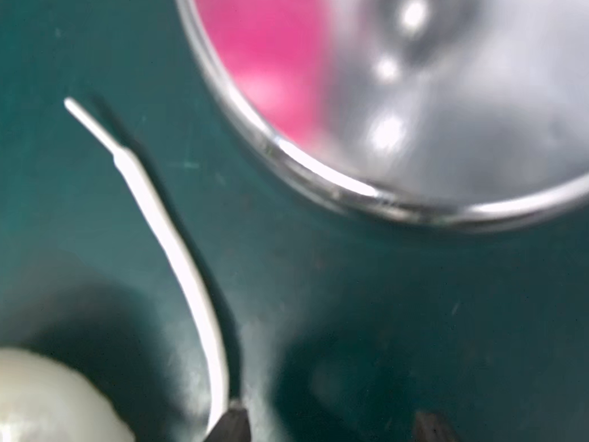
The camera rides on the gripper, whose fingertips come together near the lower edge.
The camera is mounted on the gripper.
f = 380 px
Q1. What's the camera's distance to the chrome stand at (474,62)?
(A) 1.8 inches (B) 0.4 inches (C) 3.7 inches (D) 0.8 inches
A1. C

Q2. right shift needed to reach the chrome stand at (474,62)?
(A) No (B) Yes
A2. B

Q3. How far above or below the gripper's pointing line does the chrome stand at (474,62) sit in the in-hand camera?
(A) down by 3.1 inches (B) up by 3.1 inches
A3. B

